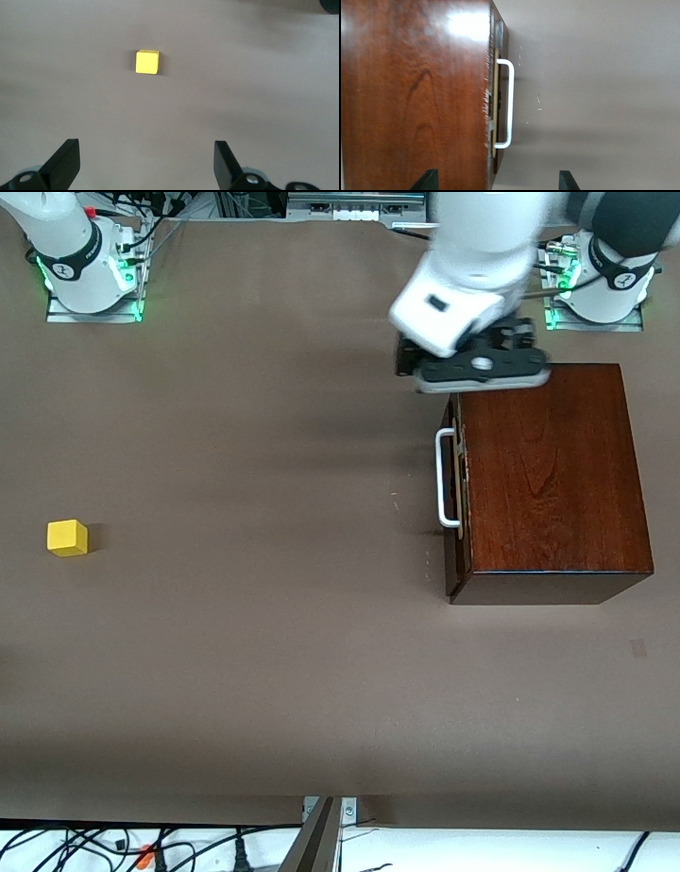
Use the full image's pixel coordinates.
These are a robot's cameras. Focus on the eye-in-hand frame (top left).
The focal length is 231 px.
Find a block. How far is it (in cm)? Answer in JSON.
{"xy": [147, 63], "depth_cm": 53.7}
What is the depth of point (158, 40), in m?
0.58
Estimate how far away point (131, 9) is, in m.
0.57
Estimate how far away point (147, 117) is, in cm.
62.0
